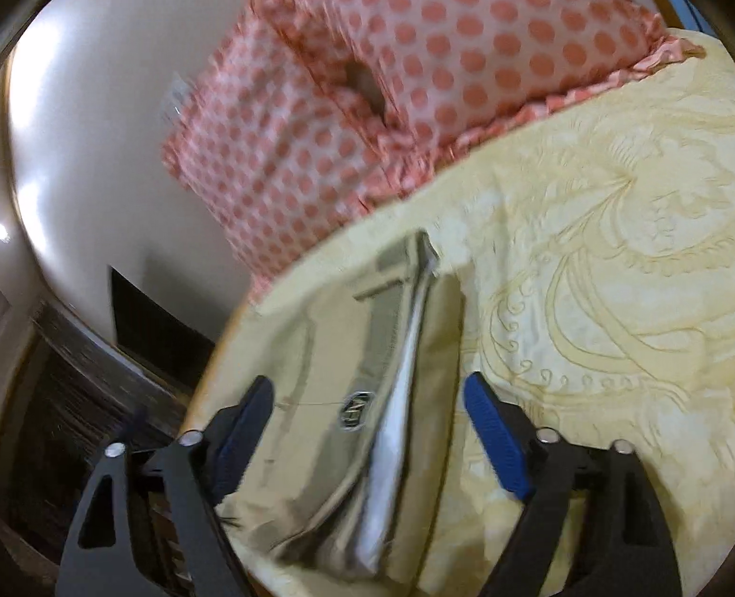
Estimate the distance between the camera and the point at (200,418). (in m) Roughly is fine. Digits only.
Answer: 0.45
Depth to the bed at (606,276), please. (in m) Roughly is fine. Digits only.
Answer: 0.10
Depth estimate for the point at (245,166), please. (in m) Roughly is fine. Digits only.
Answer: 0.45
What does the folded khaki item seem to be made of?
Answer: Fabric
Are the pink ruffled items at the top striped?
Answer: No, polka-dotted
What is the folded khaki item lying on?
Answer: A bed with a pale yellow patterned cover
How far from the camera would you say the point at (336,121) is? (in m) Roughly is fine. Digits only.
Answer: 0.37
